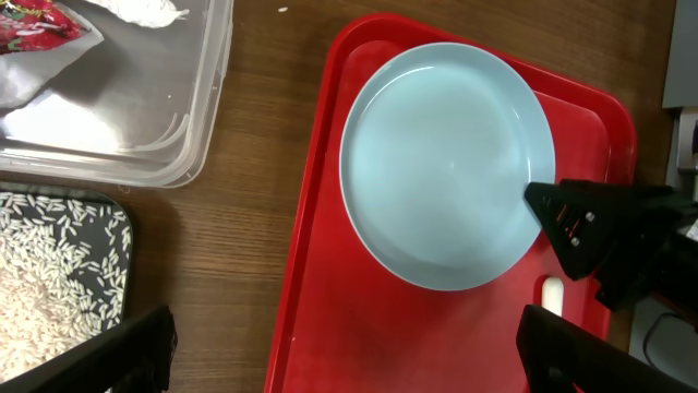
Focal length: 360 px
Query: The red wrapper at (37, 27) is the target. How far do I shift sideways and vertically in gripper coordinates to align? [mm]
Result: 155 mm to the left / 71 mm up.
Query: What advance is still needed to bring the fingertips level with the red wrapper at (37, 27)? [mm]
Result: Approx. 124 mm.
